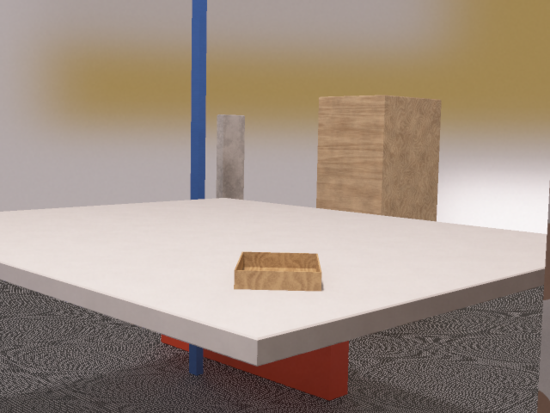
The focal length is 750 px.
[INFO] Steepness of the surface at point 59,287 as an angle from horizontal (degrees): 90
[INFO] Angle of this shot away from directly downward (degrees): 84
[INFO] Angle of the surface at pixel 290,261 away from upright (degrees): 0
